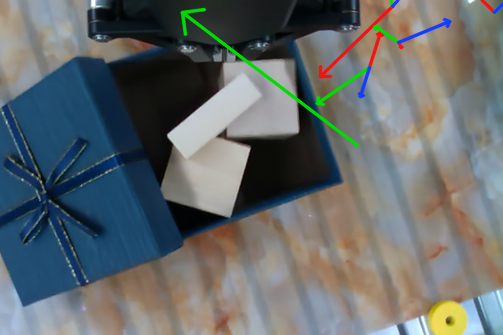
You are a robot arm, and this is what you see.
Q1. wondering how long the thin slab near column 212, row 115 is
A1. Roughly 0.076 m.

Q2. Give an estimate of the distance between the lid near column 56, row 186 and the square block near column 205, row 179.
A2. Roughly 0.112 m.

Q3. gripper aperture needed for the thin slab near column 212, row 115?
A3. Roughly 0.024 m.

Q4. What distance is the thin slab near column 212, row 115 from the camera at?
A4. Roughly 0.320 m.

